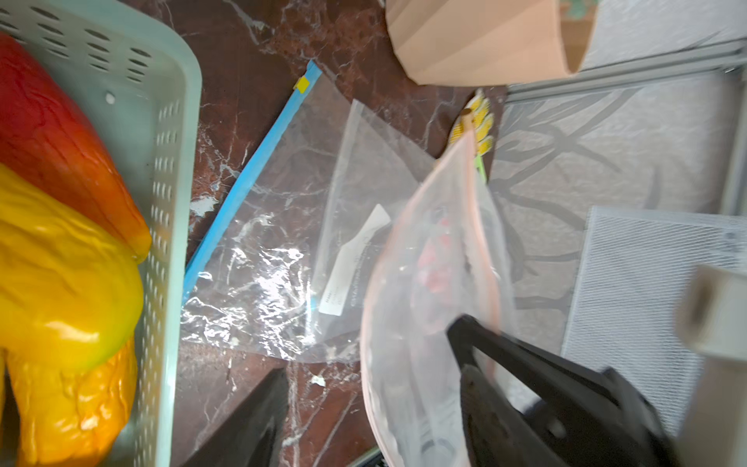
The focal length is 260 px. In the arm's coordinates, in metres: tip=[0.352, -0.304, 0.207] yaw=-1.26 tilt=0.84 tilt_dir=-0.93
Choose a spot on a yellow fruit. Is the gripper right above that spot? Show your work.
Yellow fruit: pixel (71, 286)
Where the gripper would land: (210, 259)
Error right in the image ≈ -0.072 m
Error up in the image ≈ 0.025 m (measured in the arm's xy plane; from this camera angle, the point appears below the landing spot)
Image right, in the arm's axes = (cos(yaw), sin(yaw)) = (cos(-1.26), sin(-1.26)) = (0.306, -0.952)
Image up, in the arm's axes = (-sin(yaw), cos(yaw)) = (0.952, 0.306)
Move = error right · image right + error up · image up = -0.072 · (0.306, -0.952) + 0.025 · (0.952, 0.306) = (0.002, 0.076) m
Target = tip + move = (0.352, -0.304) + (0.002, 0.076) = (0.354, -0.228) m
Length of the move = √(0.002² + 0.076²) = 0.076 m
Lined up (within 0.02 m)? 0.076 ≥ 0.02, so no
